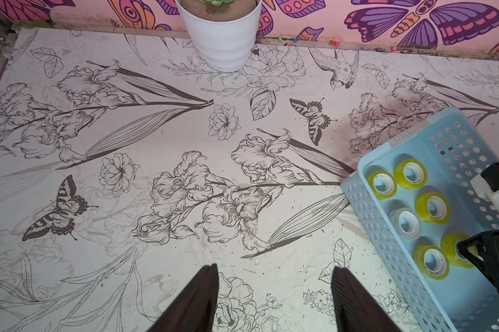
<question>What's the image-vertical offset of the white ribbed pot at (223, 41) from the gripper's line in the wrist camera, in centimetres?</question>
<answer>I'd say 9.8 centimeters up.</answer>
<question>Camera view: the tape at (430, 260) left or right of the gripper?</question>
<answer>Right, that's it.</answer>
<question>Which way to the white ribbed pot from the tool tip, left or right?</question>
<answer>Confirmed: left.</answer>
<question>Quick check: fingertips to the white ribbed pot, along the approach axis, how far, in centimetres?</question>
<answer>Roughly 28.5 centimeters.</answer>
